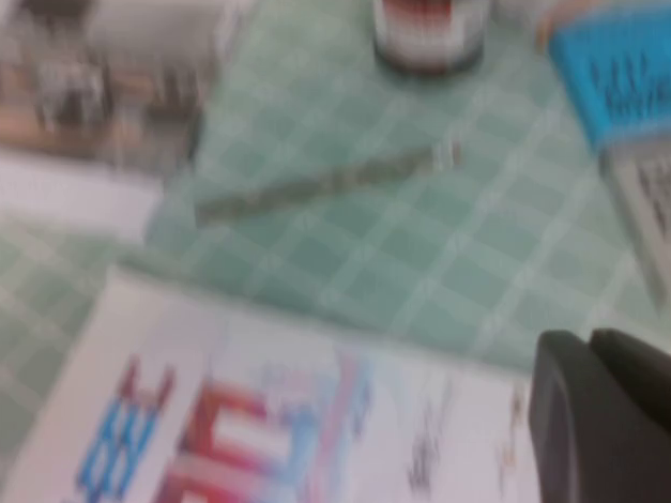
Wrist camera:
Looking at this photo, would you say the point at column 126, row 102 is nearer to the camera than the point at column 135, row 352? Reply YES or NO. NO.
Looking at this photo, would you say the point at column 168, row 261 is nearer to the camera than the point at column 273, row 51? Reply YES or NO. YES.
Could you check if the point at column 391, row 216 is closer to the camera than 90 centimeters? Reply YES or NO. YES.
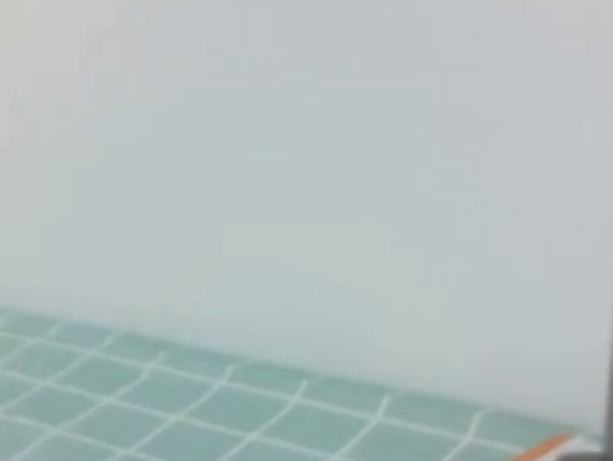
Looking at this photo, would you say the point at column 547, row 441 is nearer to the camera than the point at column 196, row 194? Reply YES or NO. YES.
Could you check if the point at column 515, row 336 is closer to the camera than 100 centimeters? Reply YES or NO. YES.
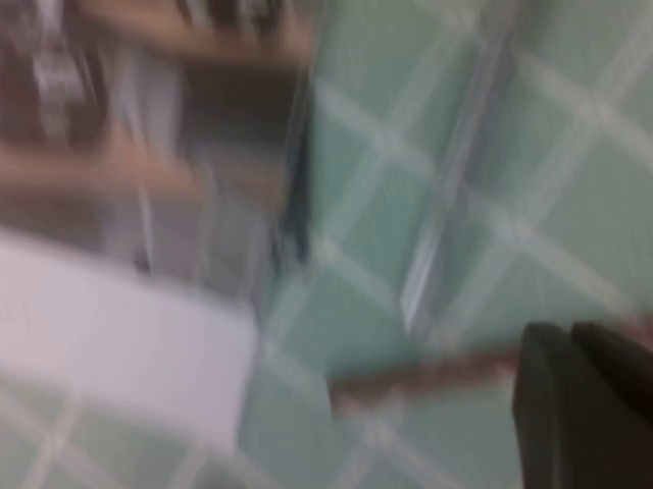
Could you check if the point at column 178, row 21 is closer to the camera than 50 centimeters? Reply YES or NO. YES.
